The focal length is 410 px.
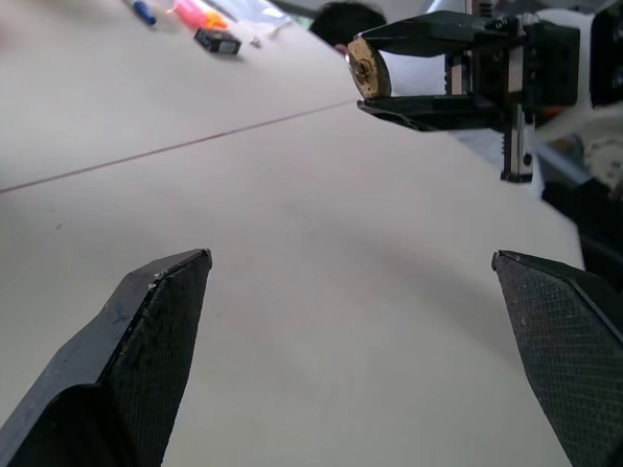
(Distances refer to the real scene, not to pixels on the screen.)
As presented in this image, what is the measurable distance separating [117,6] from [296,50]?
267 mm

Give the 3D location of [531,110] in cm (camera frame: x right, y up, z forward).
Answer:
(10.4, 5.8, 19.1)

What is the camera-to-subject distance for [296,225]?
31.7 centimetres

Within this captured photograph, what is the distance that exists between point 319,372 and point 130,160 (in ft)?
0.63

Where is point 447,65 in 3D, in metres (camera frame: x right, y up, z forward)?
(0.072, 0.088, 0.213)

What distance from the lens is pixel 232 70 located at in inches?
18.32

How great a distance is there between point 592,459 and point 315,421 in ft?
0.51

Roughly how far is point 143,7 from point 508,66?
41.3cm

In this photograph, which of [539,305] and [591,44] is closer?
[539,305]

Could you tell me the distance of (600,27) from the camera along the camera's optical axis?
7.53 inches

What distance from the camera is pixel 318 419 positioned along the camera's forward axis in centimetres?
20.5

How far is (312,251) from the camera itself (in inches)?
11.91

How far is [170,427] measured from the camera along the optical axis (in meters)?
0.08

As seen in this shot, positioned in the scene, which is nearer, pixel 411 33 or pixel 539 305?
pixel 539 305

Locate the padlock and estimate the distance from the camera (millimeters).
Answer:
(370, 68), 180 millimeters

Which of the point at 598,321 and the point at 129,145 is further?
the point at 129,145

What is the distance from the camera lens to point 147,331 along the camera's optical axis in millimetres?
68

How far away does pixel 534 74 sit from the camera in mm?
188
